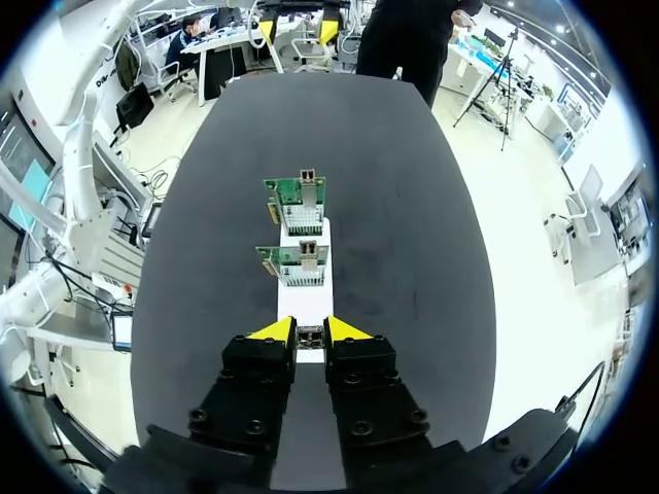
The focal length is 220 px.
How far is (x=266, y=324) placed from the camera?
0.30 meters

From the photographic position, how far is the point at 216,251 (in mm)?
346

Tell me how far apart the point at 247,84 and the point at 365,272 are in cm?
71.1

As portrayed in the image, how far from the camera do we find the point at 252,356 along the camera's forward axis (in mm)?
78

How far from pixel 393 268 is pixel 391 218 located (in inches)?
3.54

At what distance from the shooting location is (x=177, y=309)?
303 millimetres

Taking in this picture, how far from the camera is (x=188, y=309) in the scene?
0.30m

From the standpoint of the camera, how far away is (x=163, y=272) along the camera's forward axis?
1.079 ft

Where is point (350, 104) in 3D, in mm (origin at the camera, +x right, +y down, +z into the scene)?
(93, -373, 510)

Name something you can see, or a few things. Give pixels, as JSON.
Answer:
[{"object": "module", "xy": [310, 334]}]

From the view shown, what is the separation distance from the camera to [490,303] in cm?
29.3

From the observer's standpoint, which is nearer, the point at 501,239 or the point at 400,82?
the point at 400,82

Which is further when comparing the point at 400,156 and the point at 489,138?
the point at 489,138

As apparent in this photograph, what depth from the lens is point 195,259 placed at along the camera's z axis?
0.34 m

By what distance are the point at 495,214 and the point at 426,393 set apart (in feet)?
5.49

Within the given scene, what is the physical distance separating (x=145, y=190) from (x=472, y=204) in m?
1.86

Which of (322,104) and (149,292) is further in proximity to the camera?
(322,104)

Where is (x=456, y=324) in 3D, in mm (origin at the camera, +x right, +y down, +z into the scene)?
(230, 139, 285)
